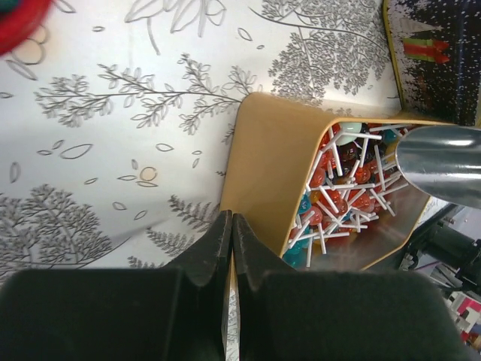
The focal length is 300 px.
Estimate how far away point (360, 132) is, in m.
0.186
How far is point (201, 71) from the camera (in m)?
0.127
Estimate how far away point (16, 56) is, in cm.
8.9
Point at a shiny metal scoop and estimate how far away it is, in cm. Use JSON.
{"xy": [438, 158], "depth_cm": 19.6}
